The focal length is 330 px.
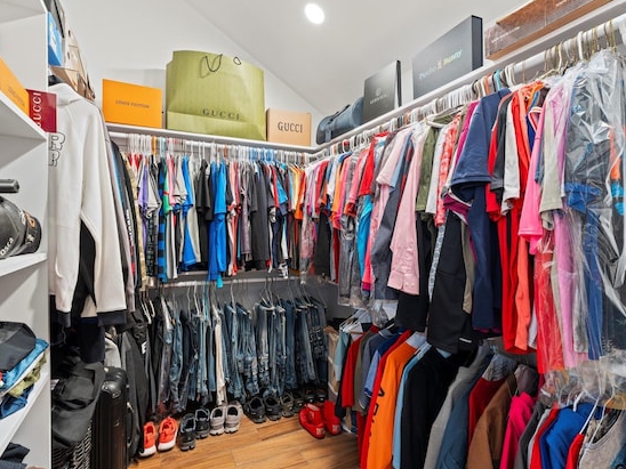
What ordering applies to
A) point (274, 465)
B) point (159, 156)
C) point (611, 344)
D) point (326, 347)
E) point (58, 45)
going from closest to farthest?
point (611, 344)
point (58, 45)
point (274, 465)
point (159, 156)
point (326, 347)

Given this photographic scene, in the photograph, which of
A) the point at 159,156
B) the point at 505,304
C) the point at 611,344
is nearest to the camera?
the point at 611,344

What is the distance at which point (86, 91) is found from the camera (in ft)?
5.39

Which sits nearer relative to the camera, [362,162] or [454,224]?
[454,224]

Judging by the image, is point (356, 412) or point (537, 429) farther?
point (356, 412)

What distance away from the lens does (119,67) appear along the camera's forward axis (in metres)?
2.26

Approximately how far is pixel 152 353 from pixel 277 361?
841 mm

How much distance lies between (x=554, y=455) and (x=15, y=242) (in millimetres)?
1421

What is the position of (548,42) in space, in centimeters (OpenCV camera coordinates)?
(76, -62, 107)

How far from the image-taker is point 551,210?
0.82 m

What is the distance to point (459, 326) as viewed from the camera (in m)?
0.99

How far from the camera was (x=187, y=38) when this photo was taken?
2465 millimetres

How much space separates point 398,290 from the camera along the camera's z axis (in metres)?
1.21

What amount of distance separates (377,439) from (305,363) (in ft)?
3.79

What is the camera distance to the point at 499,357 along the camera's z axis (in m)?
1.24

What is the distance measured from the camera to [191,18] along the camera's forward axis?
8.08 ft

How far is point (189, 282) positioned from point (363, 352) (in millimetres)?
1297

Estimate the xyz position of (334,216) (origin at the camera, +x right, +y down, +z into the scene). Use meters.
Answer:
(0.11, -0.09, 1.69)

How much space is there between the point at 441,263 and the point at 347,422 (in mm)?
1438

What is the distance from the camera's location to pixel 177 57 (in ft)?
6.99

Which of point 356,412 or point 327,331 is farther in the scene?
point 327,331

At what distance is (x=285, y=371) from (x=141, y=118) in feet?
6.56

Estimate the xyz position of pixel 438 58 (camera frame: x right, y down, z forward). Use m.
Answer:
(0.57, -0.80, 1.49)
